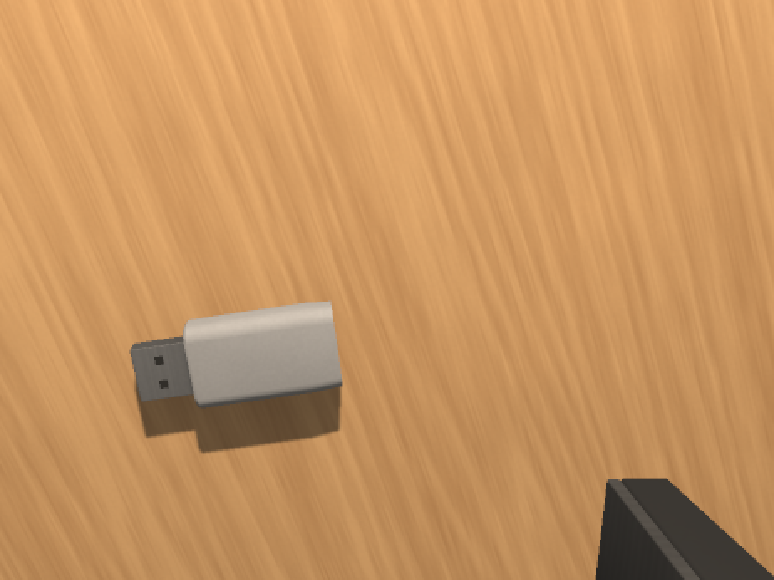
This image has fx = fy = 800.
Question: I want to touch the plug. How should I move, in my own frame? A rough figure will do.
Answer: left 11 mm, up 5 mm, forward 61 mm

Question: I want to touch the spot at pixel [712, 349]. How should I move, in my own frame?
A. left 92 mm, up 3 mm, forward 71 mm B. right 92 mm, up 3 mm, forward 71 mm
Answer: B

